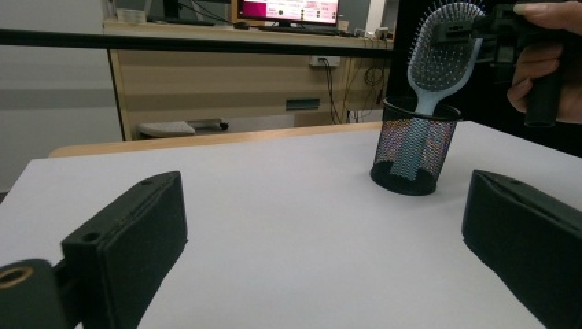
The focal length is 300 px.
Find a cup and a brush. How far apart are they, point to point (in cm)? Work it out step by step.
Cup: at (415, 133), depth ≈ 32.5 cm
Brush: at (441, 65), depth ≈ 34.2 cm
Offset in the image plane ≈ 9.0 cm
Depth offset = 34.2 − 32.5 = 1.7 cm
Distance = √(offset in the image plane² + depth offset²) = √(9.0² + 1.7²) = 9.2 cm
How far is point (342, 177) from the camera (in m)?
0.379
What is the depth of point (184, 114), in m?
1.424
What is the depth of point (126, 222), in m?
0.063
